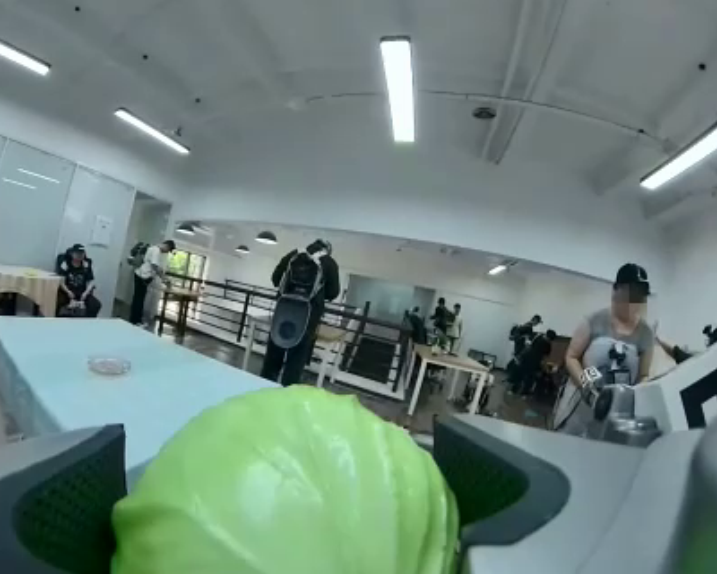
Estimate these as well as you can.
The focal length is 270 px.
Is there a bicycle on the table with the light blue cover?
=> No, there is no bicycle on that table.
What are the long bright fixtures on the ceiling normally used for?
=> Lighting the room.
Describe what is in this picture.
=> A gripper holds a green cabbage near a table with a light blue cover, while several people stand or sit around a large white room with tables and railings.
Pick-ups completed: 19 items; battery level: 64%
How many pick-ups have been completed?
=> 19 items have been picked up.
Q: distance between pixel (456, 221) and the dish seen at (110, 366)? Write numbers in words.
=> Three hundred seventy-two centimetres.
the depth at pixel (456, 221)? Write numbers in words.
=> Three hundred fifty-two centimetres.
